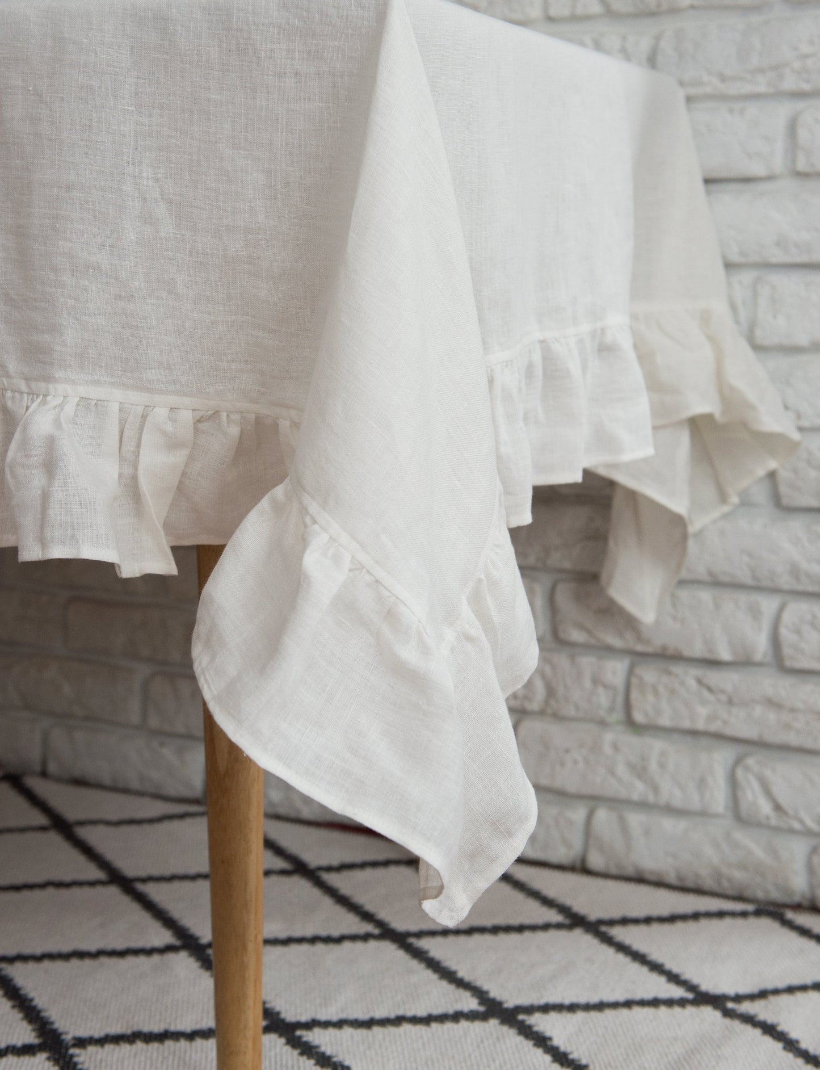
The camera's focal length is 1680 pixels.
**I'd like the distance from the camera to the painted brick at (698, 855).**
~1553 mm

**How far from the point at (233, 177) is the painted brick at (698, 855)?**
~831 mm

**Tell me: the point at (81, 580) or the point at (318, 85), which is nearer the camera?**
The point at (318, 85)

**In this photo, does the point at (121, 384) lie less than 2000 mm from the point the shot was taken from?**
Yes

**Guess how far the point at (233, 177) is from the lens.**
~1013 mm

